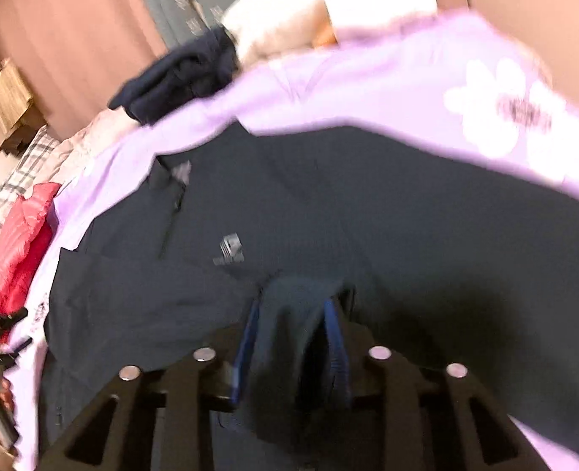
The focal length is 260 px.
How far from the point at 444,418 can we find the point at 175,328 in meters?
0.181

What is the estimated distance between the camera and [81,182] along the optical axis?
1.636 feet

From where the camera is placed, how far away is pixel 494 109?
9.49 inches

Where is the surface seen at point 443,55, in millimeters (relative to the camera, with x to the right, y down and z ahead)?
(264, -315, 311)

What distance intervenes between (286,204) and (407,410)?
191mm

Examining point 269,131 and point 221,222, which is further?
point 269,131

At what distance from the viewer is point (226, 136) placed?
13.70 inches

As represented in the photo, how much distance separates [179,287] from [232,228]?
0.074m

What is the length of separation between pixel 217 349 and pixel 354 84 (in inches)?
16.41

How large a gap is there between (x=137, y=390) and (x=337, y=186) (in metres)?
0.193

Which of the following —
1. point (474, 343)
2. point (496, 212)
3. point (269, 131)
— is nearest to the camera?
point (474, 343)

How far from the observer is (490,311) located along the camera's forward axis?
0.103 m

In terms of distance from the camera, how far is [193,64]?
1.194ft

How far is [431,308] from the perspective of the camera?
0.394ft

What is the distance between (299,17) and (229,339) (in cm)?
54.8

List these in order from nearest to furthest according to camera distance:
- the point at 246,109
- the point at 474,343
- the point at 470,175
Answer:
the point at 474,343 → the point at 470,175 → the point at 246,109

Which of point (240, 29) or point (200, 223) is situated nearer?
point (200, 223)

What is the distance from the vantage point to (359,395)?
0.061 metres

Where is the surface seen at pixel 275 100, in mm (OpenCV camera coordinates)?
(-23, -225, 392)

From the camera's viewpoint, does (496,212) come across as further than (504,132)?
No

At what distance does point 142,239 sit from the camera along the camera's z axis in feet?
0.955

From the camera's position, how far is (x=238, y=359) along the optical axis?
75mm

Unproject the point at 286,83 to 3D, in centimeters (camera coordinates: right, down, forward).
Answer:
(-0.6, -25.6, 38.6)
